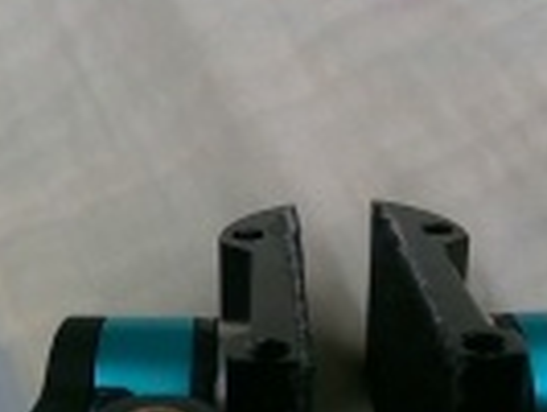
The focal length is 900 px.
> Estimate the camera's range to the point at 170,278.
It's roughly 4.6 inches from the lens.
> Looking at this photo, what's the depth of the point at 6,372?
4.4 inches, roughly.
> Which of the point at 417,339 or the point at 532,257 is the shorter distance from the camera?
It's the point at 417,339.
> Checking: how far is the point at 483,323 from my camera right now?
3.0 inches.
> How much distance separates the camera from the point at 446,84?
The camera is 5.0 inches from the point at 446,84.
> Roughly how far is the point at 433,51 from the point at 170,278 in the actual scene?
Somewhere around 2.0 inches.
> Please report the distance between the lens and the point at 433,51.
Roughly 5.1 inches from the viewpoint.
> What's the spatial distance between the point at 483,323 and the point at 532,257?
The distance is about 1.6 inches.
